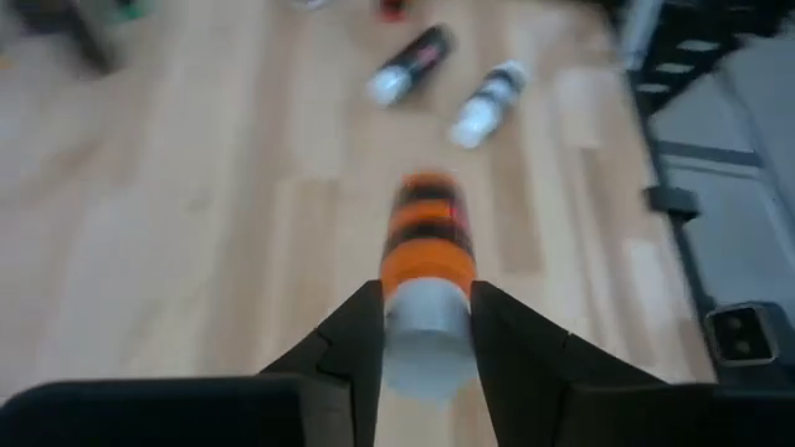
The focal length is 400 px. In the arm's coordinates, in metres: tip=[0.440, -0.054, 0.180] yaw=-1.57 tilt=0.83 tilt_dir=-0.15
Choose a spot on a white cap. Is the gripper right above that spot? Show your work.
White cap: at (429, 355)
Going straight down, the gripper lands at: (437, 297)
Error right in the image ~ -0.003 m
Error up in the image ~ -0.016 m
Image right, in the arm's axes = (cos(yaw), sin(yaw)) = (cos(-1.57), sin(-1.57)) = (0.001, -1.000)
Image up, in the arm's axes = (-sin(yaw), cos(yaw)) = (1.000, 0.001)
Move = error right * image right + error up * image up = -0.003 * (0.001, -1.000) + (-0.016) * (1.000, 0.001) = (-0.016, 0.003) m
New position = tip + move = (0.440, -0.054) + (-0.016, 0.003) = (0.424, -0.051) m
Length of the move = sqrt((-0.016)**2 + 0.003**2) = 0.016 m
Lined up (within 0.02 m)? 0.016 < 0.02, so yes
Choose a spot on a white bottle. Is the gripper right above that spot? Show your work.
White bottle: at (485, 109)
Going straight down, the gripper lands at: (437, 297)
Error right in the image ~ 0.091 m
Error up in the image ~ 0.223 m
Image right, in the arm's axes = (cos(yaw), sin(yaw)) = (cos(-1.57), sin(-1.57)) = (0.001, -1.000)
Image up, in the arm's axes = (-sin(yaw), cos(yaw)) = (1.000, 0.001)
Move = error right * image right + error up * image up = 0.091 * (0.001, -1.000) + 0.223 * (1.000, 0.001) = (0.223, -0.091) m
New position = tip + move = (0.440, -0.054) + (0.223, -0.091) = (0.663, -0.145) m
Length of the move = sqrt(0.223**2 + (-0.091)**2) = 0.241 m
Lined up (within 0.02 m)? 0.241 >= 0.02, so no
